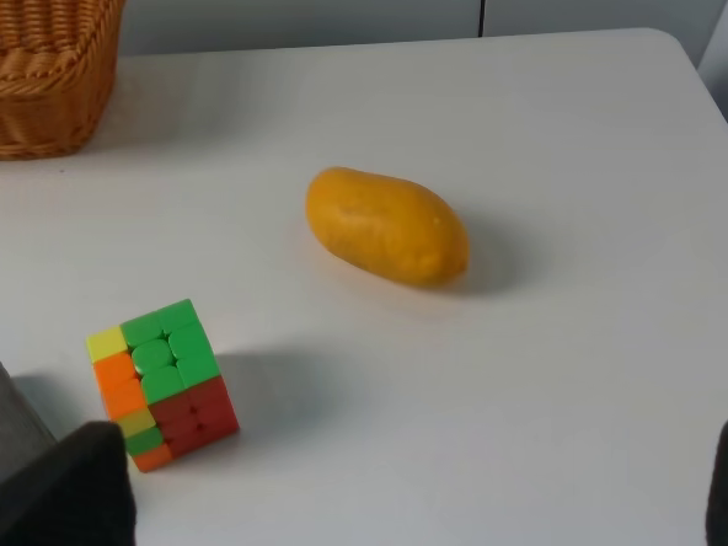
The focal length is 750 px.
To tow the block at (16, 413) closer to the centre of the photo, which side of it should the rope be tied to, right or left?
right
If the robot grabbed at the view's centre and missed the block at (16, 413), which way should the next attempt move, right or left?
left
